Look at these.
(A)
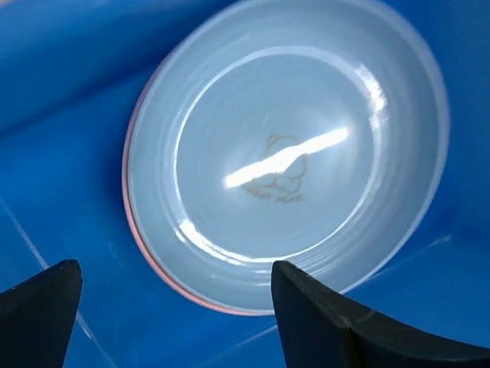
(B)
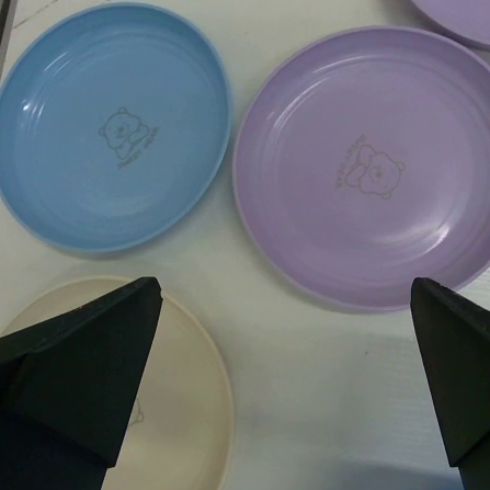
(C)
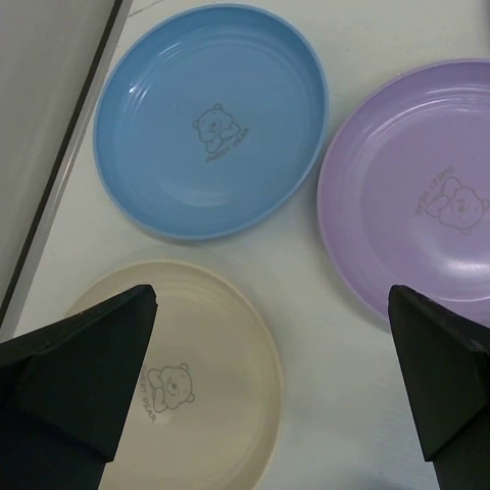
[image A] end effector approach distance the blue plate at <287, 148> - 13.0cm
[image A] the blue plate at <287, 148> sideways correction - 6.8cm to the right
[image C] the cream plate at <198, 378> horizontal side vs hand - left
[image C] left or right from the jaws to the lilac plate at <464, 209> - right
